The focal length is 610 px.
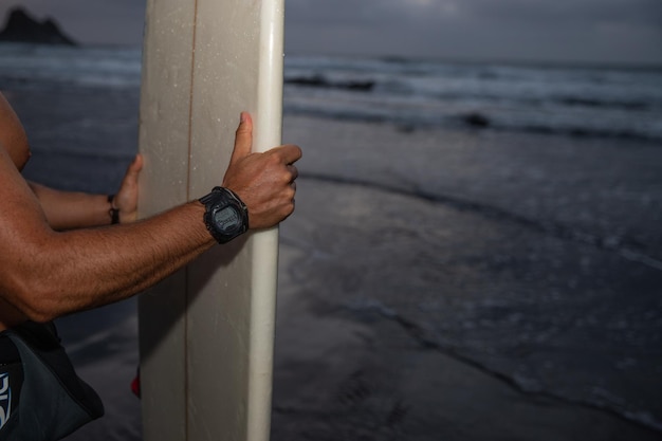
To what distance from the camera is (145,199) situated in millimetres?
2072

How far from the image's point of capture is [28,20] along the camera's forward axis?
7444cm

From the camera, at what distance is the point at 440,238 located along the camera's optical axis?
5516 mm

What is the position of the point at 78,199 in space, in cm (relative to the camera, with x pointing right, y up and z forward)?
(-87, 7, 212)

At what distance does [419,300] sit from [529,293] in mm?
838

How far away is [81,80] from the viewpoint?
863 inches

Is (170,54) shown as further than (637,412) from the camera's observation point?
No

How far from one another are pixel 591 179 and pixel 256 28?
7.86 metres

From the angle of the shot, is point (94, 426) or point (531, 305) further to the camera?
point (531, 305)

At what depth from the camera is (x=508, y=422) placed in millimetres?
2719

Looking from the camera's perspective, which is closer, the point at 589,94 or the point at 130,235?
the point at 130,235

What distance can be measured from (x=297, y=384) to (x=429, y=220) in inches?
138

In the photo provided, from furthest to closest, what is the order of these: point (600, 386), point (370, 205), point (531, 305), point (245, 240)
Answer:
1. point (370, 205)
2. point (531, 305)
3. point (600, 386)
4. point (245, 240)

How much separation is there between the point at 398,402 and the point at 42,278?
78.2 inches

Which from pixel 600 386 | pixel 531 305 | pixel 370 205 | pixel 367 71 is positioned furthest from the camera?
pixel 367 71

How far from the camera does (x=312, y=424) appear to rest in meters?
2.62

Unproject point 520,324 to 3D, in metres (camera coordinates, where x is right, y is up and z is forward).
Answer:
(1.18, -0.64, 3.81)

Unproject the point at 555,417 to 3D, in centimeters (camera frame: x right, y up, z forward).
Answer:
(103, -90, 280)

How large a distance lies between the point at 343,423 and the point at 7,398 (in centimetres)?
155

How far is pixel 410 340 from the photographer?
3496 mm

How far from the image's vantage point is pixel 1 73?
23016 mm

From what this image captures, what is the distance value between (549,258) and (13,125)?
14.5ft

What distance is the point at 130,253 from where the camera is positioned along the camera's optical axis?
1312 millimetres
